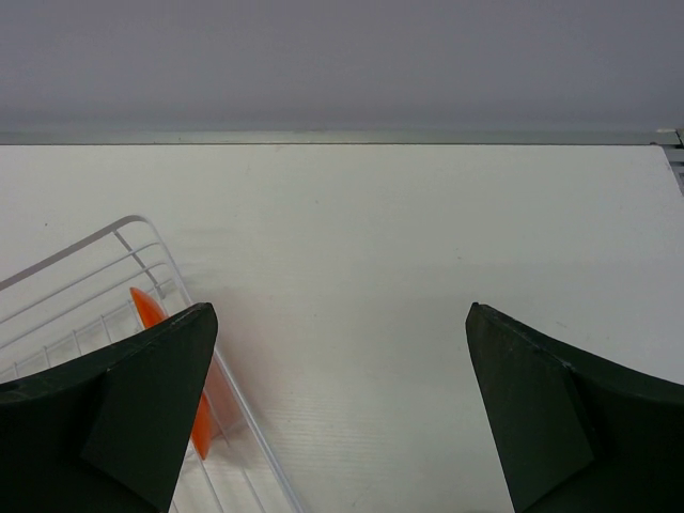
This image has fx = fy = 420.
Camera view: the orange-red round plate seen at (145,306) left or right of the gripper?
The answer is left.
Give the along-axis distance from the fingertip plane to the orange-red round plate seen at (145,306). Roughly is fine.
Approx. 4 inches.
